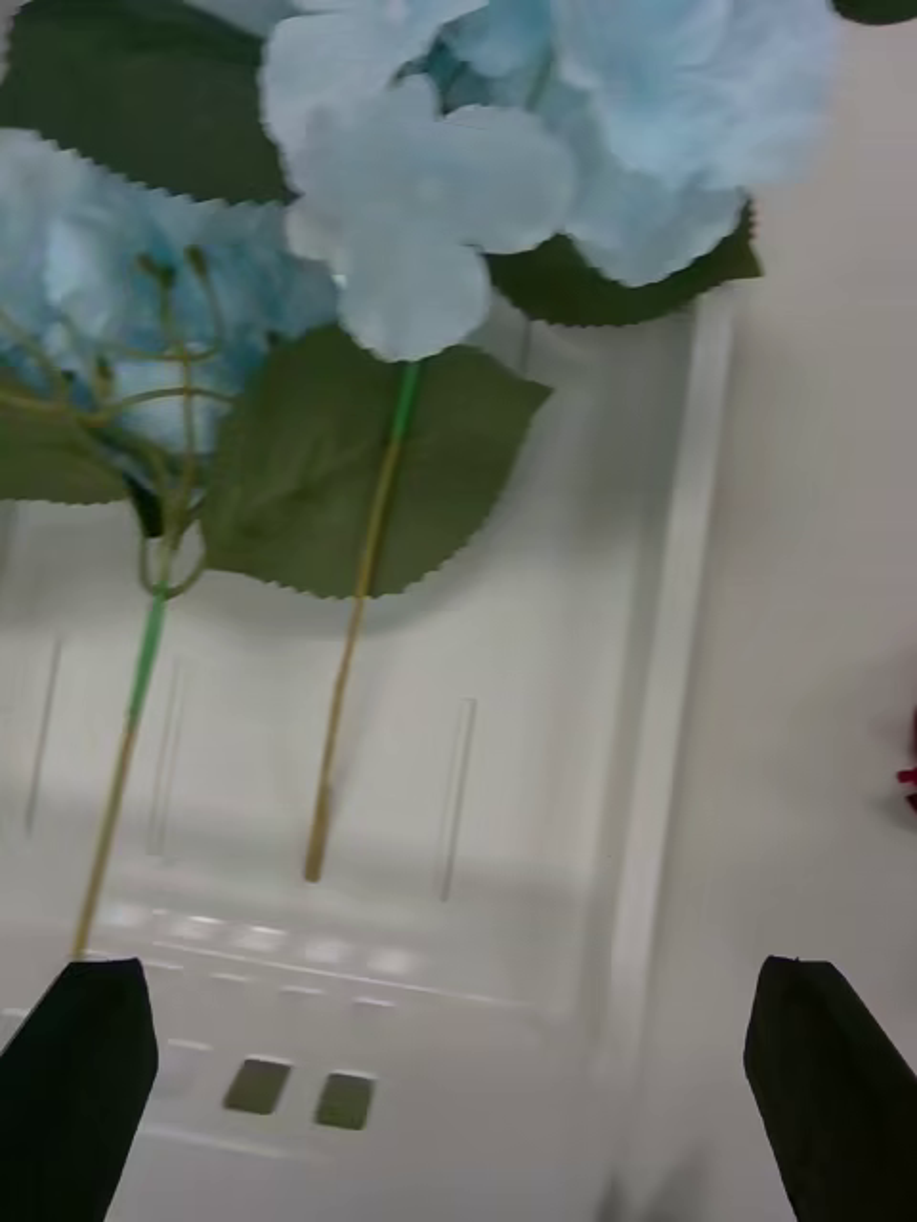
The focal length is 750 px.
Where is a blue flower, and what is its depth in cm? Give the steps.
Position in the image: (405, 214)
Edges: (342, 291), (494, 107)
Span in pixels = sqrt((494 - 342)^2 + (291 - 107)^2) = 239 px
True span: about 5.1 cm
Distance = focal length * true span / span in pixels = 750 * 5.1 / 239 = 16.0 cm
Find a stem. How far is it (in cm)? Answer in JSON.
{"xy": [316, 850], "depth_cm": 27.3}
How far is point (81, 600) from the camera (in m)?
0.28
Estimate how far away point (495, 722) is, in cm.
27.3
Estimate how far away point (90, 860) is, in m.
0.28
